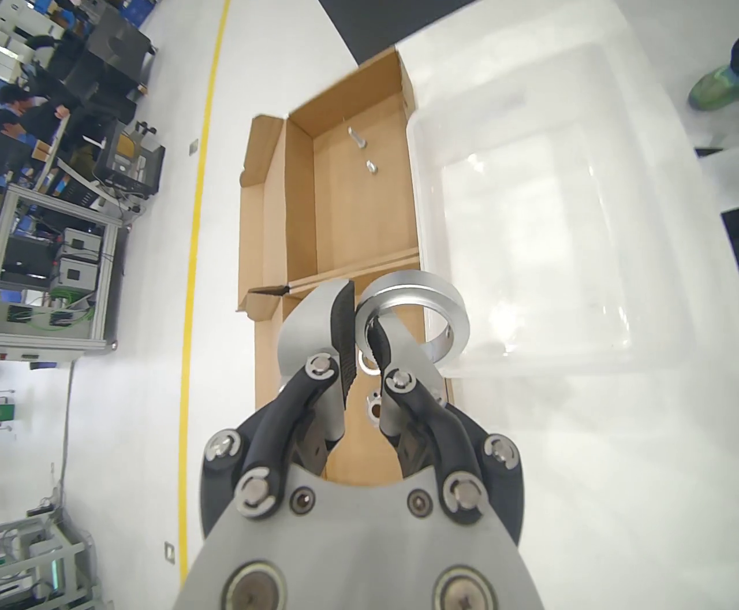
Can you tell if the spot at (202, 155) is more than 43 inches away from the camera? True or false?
true

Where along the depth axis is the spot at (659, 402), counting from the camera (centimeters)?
about 24.5 centimeters

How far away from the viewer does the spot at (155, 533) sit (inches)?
about 70.1 inches

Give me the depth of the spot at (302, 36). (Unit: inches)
about 69.7 inches

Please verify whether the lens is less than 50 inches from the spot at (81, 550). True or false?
false

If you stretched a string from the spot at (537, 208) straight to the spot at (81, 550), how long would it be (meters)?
about 4.263 meters

